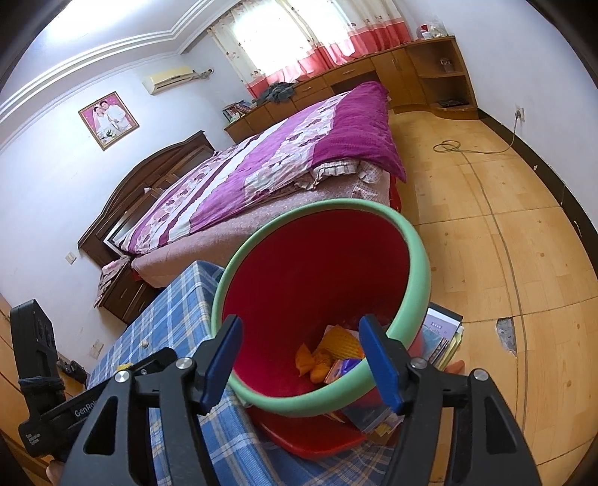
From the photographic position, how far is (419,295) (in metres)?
0.14

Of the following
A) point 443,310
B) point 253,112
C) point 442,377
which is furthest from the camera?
point 253,112

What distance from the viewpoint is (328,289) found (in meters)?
0.38

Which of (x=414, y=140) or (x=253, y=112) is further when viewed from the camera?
(x=253, y=112)

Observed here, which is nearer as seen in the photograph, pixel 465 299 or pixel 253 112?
pixel 465 299

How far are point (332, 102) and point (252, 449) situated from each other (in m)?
1.82

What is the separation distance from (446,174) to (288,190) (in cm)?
100.6

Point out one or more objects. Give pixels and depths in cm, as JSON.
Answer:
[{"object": "wooden floor", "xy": [485, 242], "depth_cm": 68.9}, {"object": "bin", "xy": [336, 355], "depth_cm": 36.7}, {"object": "worktop", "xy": [179, 310], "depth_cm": 36.9}]

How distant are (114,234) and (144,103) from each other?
1.72 m

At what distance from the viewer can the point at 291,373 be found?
12.63 inches

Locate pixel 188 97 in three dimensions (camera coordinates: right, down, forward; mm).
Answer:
(-1597, -2319, 2383)

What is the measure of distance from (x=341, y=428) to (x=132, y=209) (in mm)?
2355

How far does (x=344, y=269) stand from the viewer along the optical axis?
34.2 cm

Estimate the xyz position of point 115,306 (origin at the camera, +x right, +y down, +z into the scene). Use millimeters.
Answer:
(-1441, 366, 1340)

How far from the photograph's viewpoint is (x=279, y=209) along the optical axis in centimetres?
67.4

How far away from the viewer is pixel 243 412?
0.19m

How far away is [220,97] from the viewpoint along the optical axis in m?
2.88

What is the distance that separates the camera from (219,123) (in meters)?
2.89
